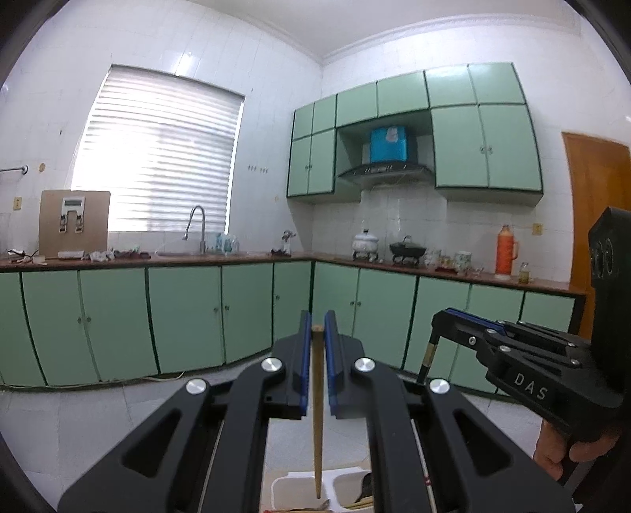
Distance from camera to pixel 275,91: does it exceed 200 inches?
Nope
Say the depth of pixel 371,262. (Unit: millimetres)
1853 millimetres
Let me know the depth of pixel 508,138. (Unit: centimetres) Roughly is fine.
106 centimetres
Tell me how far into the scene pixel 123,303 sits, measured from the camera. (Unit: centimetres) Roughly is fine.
102 centimetres
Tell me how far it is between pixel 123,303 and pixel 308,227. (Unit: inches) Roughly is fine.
85 inches
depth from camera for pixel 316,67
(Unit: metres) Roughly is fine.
2.61 metres
